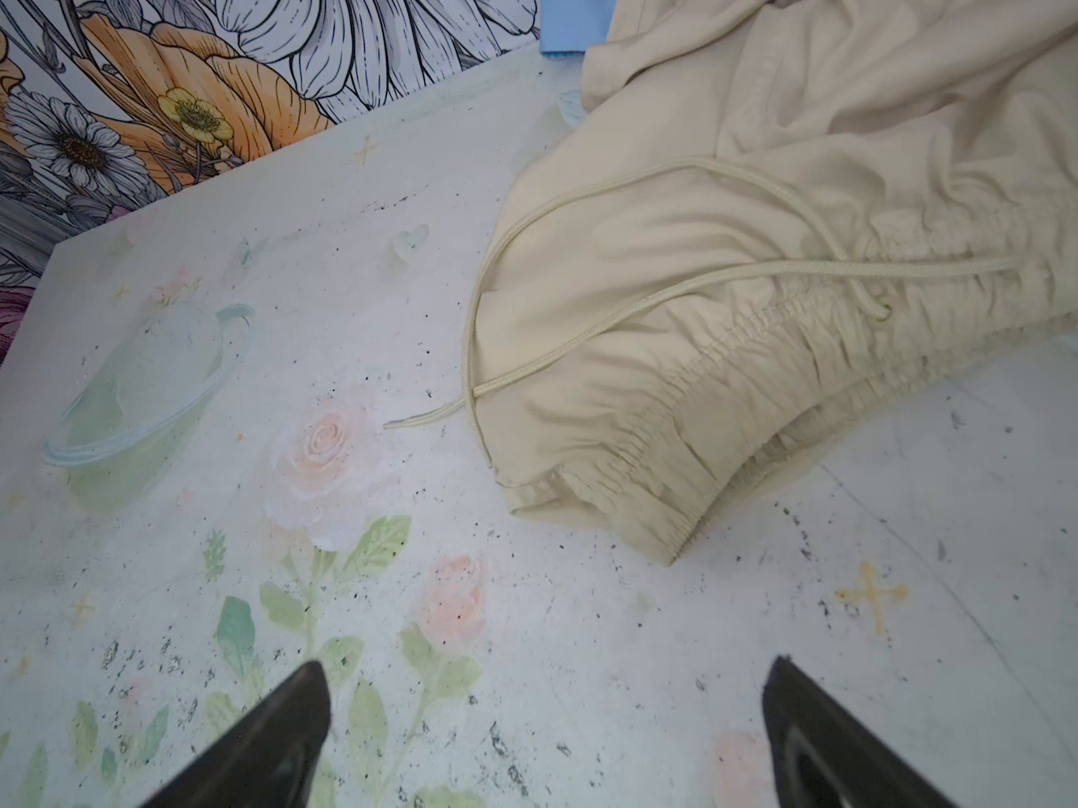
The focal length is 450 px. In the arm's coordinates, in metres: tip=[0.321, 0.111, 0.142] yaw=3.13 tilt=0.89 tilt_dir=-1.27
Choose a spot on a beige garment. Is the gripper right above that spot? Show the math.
Beige garment: pixel (981, 127)
Going straight down, the gripper lands at: (644, 640)
Offset right in the picture: about 0.150 m
Offset up in the picture: about 0.169 m
Picture right, in the arm's axes = (cos(yaw), sin(yaw)) = (cos(3.13), sin(3.13)) = (-1.000, 0.012)
Picture up, in the arm's axes = (-sin(yaw), cos(yaw)) = (-0.012, -1.000)
Move = offset right * picture right + offset up * picture up = 0.150 * (-1.000, 0.012) + 0.169 * (-0.012, -1.000) = (-0.152, -0.167) m
New position = tip + move = (0.321, 0.111) + (-0.152, -0.167) = (0.169, -0.056) m
Length of the move = sqrt((-0.152)^2 + (-0.167)^2) = 0.226 m
Lined up (within 0.02 m)? 0.226 >= 0.02, so no
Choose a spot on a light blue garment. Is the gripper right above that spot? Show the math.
Light blue garment: pixel (568, 26)
Going straight down, the gripper lands at: (644, 640)
Offset right in the picture: about -0.019 m
Offset up in the picture: about 0.394 m
Picture right, in the arm's axes = (cos(yaw), sin(yaw)) = (cos(3.13), sin(3.13)) = (-1.000, 0.012)
Picture up, in the arm's axes = (-sin(yaw), cos(yaw)) = (-0.012, -1.000)
Move = offset right * picture right + offset up * picture up = -0.019 * (-1.000, 0.012) + 0.394 * (-0.012, -1.000) = (0.014, -0.394) m
New position = tip + move = (0.321, 0.111) + (0.014, -0.394) = (0.335, -0.283) m
Length of the move = sqrt(0.014^2 + (-0.394)^2) = 0.394 m
Lined up (within 0.02 m)? 0.394 >= 0.02, so no
